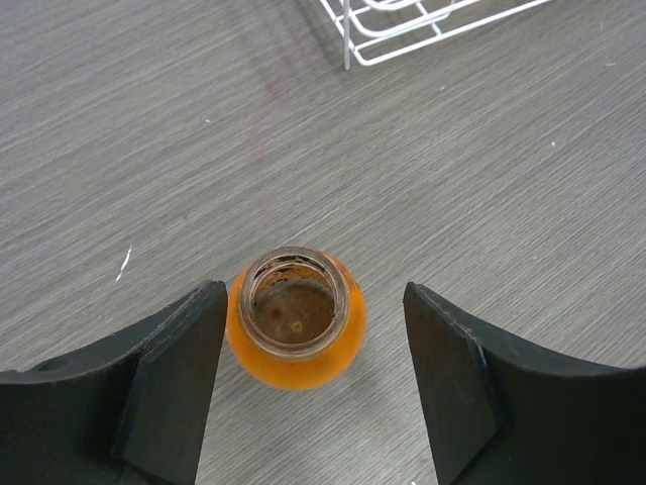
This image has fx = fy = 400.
Which of point (48, 84) or point (313, 458) is the shorter distance from the camera? Answer in JSON.
Answer: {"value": "point (313, 458)"}
At what distance from the camera does point (37, 344) appear? Report lengths in cm. Round it. Answer in JSON.
Answer: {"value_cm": 23}
In terms of depth, which comes first from the camera: point (468, 286) or point (476, 28)? Answer in JSON.
Answer: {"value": "point (468, 286)"}
What is the depth value of point (191, 172)? Report lengths in cm. Round it. Answer in JSON.
Answer: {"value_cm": 26}
depth from camera for point (549, 377)
Report lengths in cm. Round it. Answer in JSON.
Answer: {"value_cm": 6}
Give the 3D distance separating point (468, 286) and point (37, 344). Report lengths in cm. Round it. Answer in JSON.
Answer: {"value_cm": 26}
